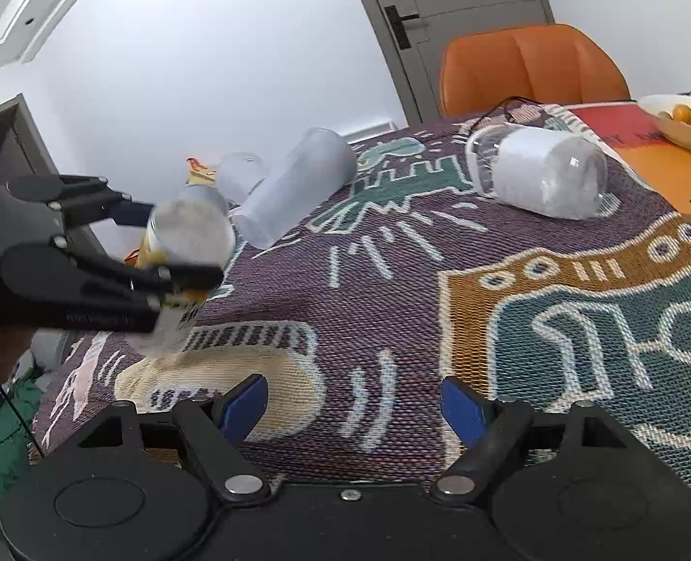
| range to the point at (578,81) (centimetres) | 62.1 |
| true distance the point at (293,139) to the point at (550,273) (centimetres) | 186.7 |
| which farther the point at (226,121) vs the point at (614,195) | point at (226,121) |
